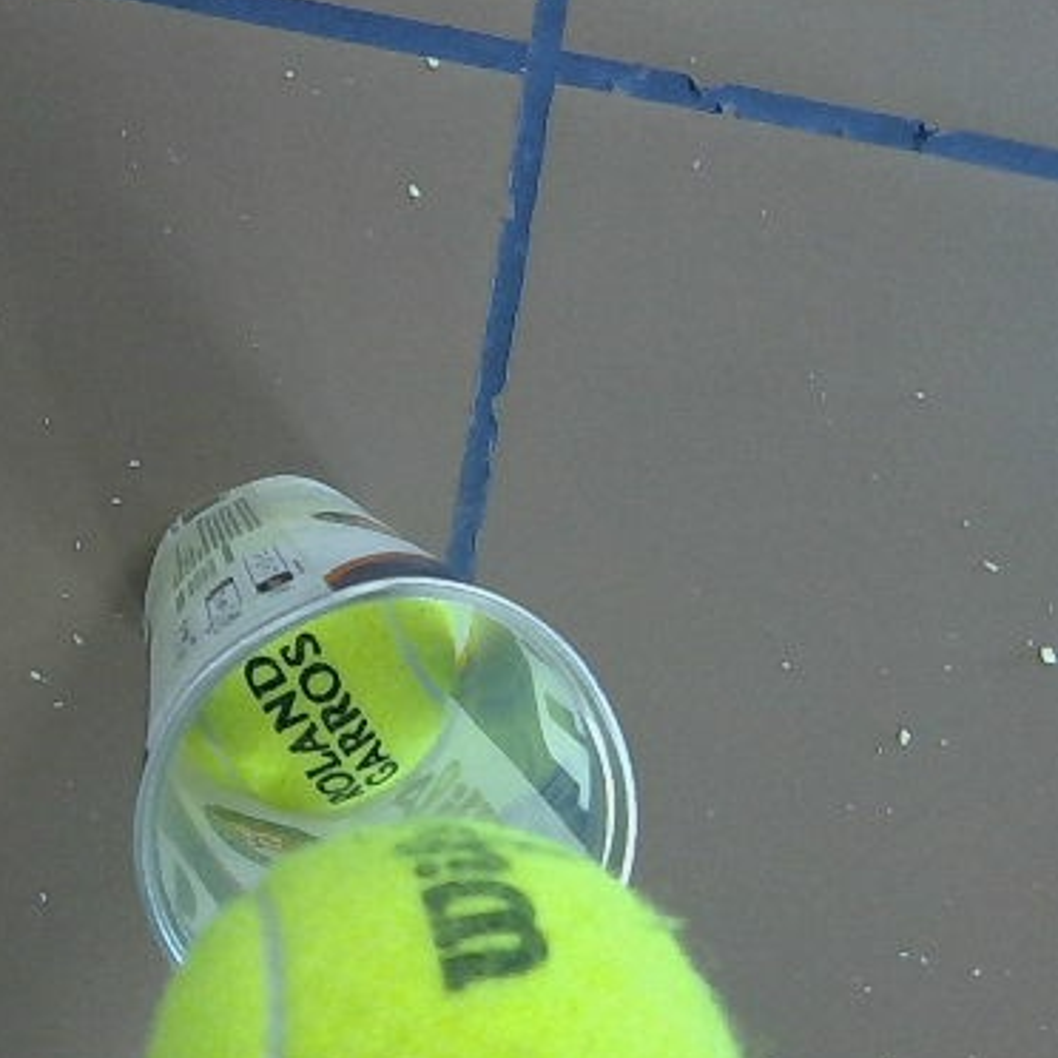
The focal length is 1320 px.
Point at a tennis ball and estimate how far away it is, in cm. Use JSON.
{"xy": [436, 1005], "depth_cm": 11.3}
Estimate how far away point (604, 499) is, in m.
0.417
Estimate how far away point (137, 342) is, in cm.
38.9
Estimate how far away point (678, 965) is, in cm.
12.6
